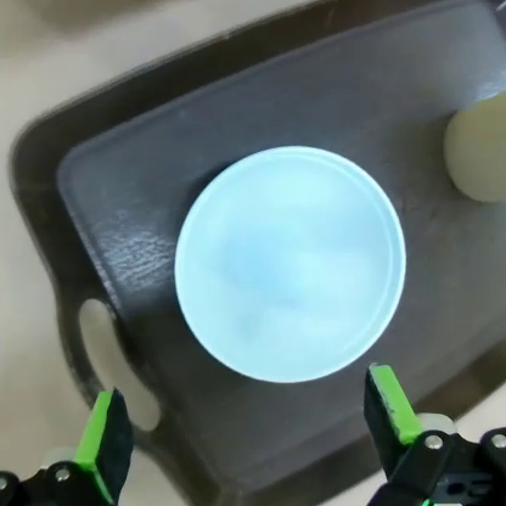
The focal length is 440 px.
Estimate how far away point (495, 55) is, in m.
0.299
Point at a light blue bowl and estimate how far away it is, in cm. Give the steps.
Pixel: (290, 256)
Edges: (290, 147), (290, 381)
Size in the image = 381 - 147 = 234 px
Actual size ≈ 11.5 cm
Distance = focal length * actual size / size in the image = 440 * 11.5 / 234 = 21.6 cm
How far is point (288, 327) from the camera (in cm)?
21.5
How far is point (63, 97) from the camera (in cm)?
23.6
